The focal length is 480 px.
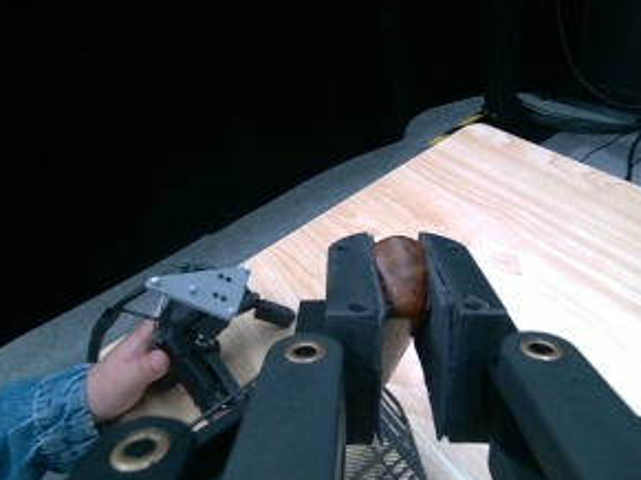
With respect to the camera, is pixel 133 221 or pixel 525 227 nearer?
pixel 525 227

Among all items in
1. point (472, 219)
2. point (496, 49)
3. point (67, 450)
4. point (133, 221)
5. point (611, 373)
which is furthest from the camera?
point (496, 49)

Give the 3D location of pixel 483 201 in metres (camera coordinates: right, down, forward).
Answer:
(0.194, -0.046, 0.558)

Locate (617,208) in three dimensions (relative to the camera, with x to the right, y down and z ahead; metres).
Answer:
(0.318, -0.034, 0.489)

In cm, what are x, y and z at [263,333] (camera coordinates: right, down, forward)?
(-6.0, 9.9, 51.2)

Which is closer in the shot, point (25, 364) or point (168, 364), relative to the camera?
point (168, 364)

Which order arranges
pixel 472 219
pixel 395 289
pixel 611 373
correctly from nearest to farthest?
pixel 395 289, pixel 611 373, pixel 472 219

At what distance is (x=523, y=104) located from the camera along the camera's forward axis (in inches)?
66.34

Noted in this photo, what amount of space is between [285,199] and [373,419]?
1584mm

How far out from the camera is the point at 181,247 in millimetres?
1523

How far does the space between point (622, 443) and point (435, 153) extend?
0.64 metres

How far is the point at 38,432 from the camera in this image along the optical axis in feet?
1.39

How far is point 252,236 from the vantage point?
1.54 meters

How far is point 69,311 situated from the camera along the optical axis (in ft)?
5.04

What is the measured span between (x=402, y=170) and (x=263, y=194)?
0.96 metres

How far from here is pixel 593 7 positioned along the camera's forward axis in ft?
4.64

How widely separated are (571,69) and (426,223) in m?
1.36

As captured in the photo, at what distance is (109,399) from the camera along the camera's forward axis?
1.434ft

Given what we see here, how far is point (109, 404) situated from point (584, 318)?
1.412ft

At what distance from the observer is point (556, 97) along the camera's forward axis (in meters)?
1.67

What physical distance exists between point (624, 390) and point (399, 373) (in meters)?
0.18

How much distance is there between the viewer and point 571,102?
1648mm

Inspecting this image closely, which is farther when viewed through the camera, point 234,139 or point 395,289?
point 234,139
